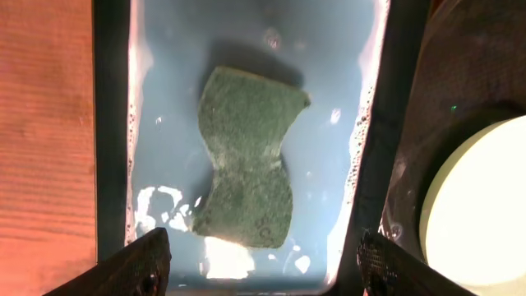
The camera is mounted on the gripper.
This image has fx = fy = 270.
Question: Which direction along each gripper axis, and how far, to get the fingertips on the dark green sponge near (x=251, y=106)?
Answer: 0.008 m left; 0.023 m up; 0.088 m forward

